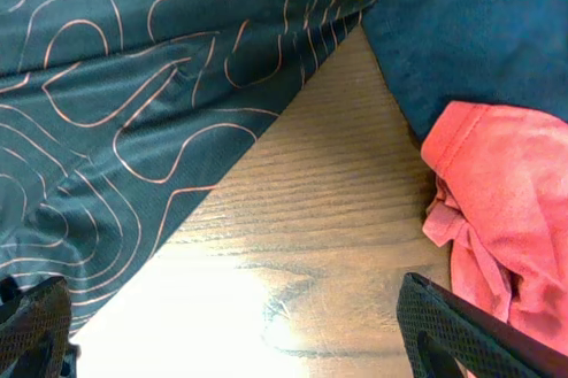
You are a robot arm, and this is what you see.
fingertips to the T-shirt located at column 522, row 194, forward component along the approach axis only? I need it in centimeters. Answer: 10.2
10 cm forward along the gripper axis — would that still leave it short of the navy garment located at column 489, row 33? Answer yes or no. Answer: Yes
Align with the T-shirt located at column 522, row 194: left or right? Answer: right
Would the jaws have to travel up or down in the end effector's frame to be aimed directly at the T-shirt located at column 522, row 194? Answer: down
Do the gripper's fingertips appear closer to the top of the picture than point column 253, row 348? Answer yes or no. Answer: Yes
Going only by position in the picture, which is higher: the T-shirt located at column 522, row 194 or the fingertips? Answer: The T-shirt located at column 522, row 194
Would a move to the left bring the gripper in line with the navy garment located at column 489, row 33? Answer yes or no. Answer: No
